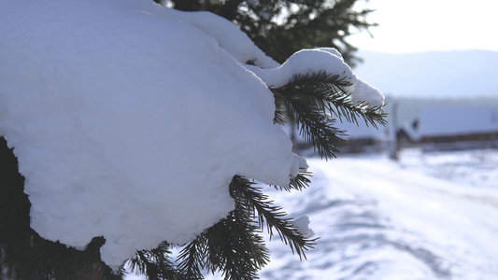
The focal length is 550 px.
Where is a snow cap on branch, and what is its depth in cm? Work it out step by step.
Pixel: (319, 65)
Edge pixels: (248, 65), (383, 96)
Size in the image = sqrt((383 - 248)**2 + (96 - 65)**2) = 139 px
Physical size ~ 19.6 cm
Depth = focal length * physical size / size in the image = 550 * 19.6 / 139 = 77.6 cm
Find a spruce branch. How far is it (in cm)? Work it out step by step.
Pixel: (320, 107)
Edge pixels: (270, 89), (384, 124)
Size in the image = sqrt((384 - 270)**2 + (124 - 89)**2) = 119 px
Physical size ~ 17.3 cm
Depth = focal length * physical size / size in the image = 550 * 17.3 / 119 = 80.0 cm
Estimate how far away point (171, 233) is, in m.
0.728
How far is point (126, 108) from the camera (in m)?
0.676
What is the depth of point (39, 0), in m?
0.768
